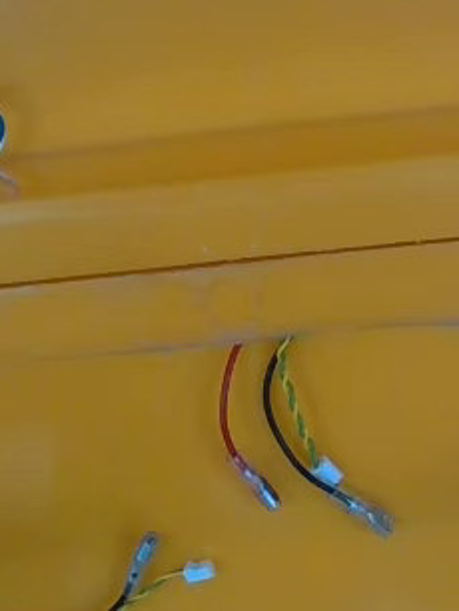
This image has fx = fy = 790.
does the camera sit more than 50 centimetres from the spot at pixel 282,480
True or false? False
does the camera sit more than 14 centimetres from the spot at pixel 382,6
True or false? True
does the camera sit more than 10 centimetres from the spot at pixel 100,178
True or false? True
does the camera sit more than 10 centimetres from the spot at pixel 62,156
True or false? True
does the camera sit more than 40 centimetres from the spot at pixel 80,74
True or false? False
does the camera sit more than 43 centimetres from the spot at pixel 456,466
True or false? False
